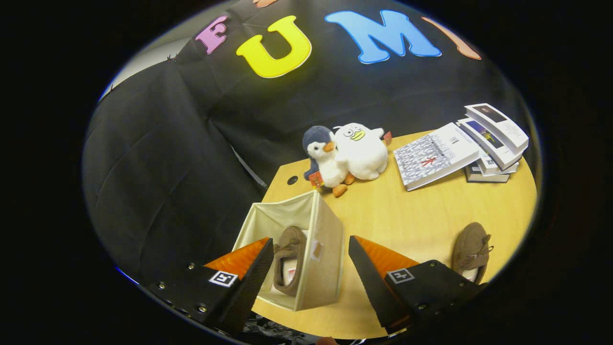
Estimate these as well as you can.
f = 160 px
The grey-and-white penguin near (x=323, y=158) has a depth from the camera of 0.437 m.
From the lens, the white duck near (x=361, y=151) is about 0.410 m away.
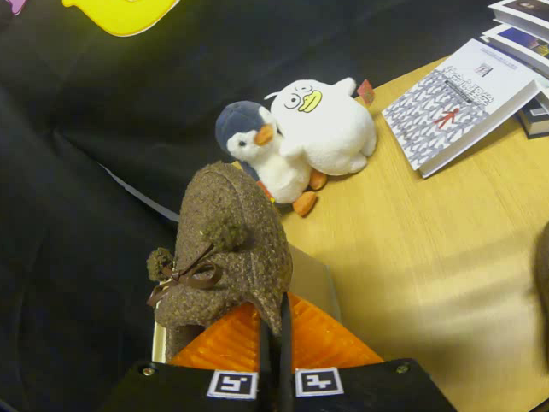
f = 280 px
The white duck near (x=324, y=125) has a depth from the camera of 0.403 m.
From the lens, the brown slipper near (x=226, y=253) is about 0.142 m away.
